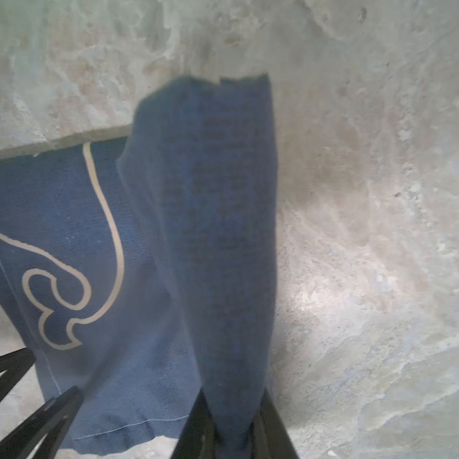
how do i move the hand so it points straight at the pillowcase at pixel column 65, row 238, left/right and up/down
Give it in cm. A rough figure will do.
Left 12 cm, up 1 cm
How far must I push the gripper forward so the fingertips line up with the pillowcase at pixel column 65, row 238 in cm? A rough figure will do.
Approximately 10 cm
